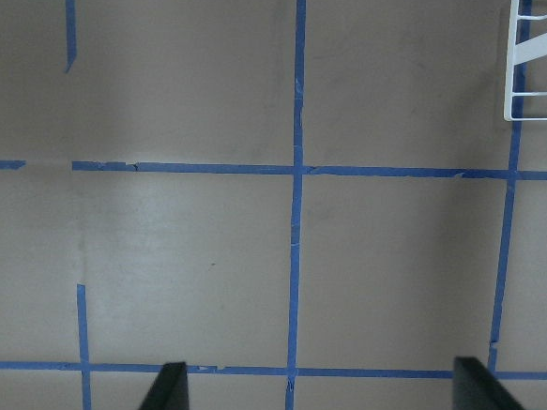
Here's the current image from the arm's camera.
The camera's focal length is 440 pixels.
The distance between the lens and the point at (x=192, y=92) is 18.7 inches.
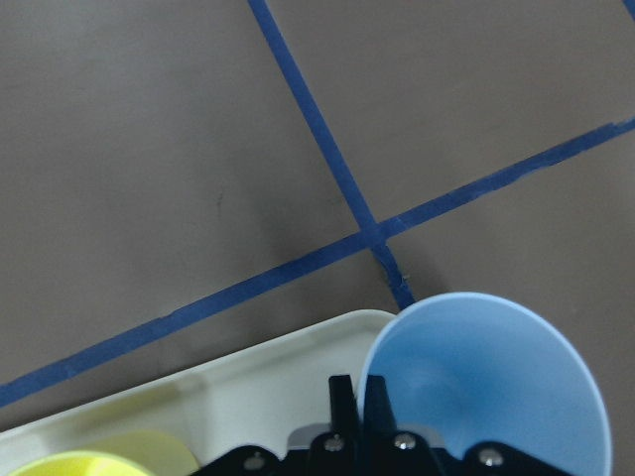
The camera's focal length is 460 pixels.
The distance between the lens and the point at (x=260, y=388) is 9.2 inches.
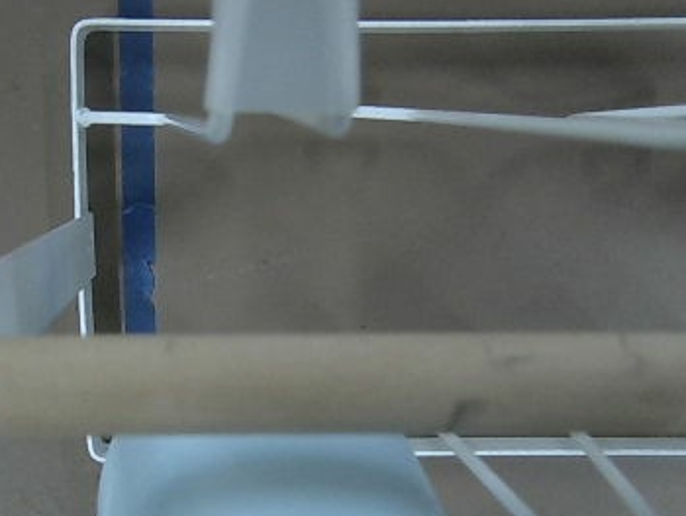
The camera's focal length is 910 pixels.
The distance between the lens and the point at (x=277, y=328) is 11.3 inches.
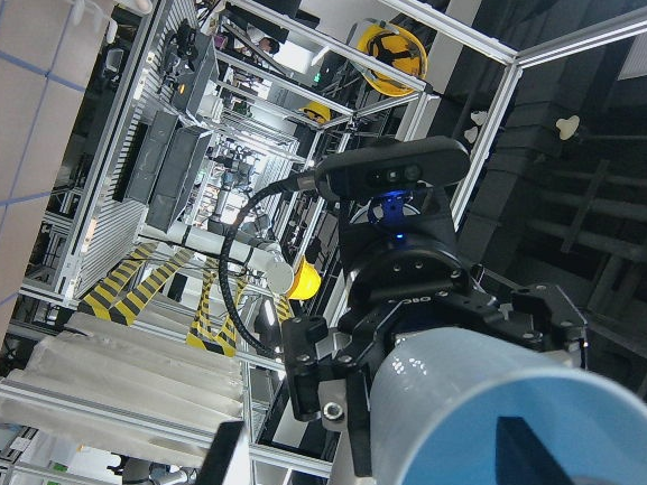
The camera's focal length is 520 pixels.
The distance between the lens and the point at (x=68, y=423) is 84.9 inches.
